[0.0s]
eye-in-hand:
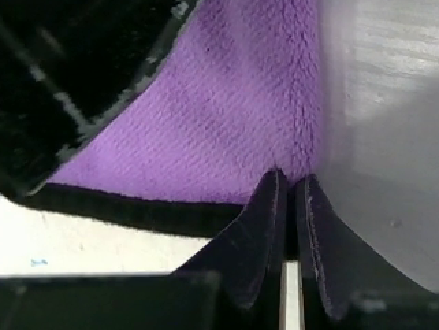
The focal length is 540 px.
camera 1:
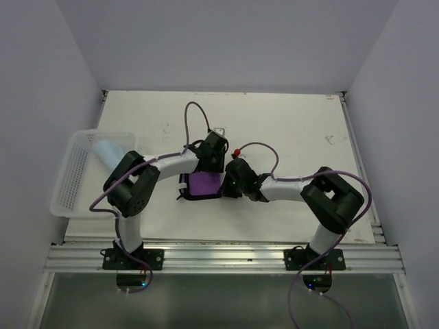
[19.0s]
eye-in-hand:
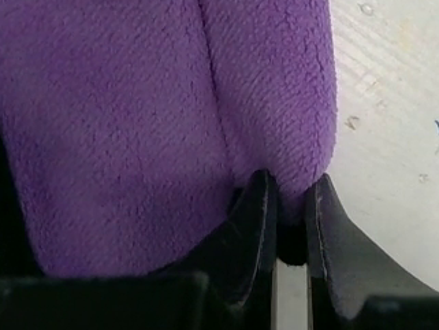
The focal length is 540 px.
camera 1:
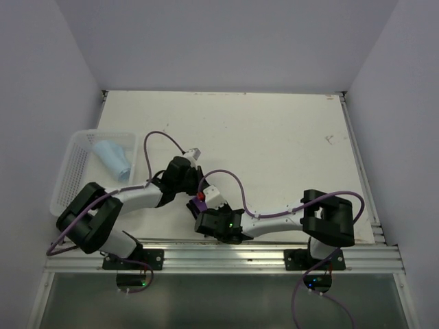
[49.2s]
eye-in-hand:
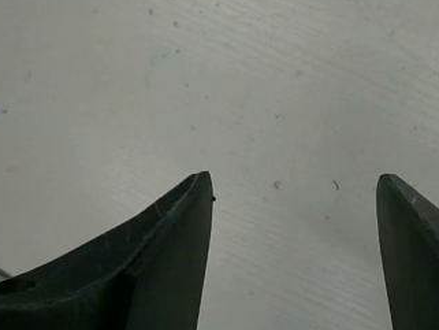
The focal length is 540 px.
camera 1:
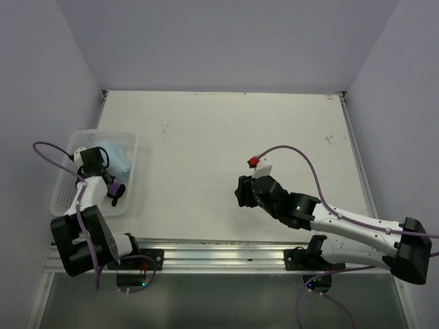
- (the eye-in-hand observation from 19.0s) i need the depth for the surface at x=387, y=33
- 16.4 centimetres
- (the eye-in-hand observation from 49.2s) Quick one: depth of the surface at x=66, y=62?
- 33.4 centimetres
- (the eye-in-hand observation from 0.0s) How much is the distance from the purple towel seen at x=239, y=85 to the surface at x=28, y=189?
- 9.3 centimetres
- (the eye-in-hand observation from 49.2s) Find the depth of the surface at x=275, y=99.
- 28.5 centimetres
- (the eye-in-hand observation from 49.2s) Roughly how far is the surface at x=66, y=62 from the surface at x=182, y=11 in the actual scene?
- 7.9 centimetres
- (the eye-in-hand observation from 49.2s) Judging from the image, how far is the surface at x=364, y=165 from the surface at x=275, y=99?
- 5.9 centimetres
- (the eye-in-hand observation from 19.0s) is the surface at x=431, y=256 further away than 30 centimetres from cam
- nope
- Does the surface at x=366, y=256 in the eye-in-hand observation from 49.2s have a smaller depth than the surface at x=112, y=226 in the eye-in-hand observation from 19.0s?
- nope
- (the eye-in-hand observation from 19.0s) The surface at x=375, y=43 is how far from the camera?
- 16.4 centimetres
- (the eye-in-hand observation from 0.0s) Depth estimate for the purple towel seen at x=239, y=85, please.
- 14.6 centimetres
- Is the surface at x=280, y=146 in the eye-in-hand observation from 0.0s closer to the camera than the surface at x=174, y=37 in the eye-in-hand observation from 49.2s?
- yep
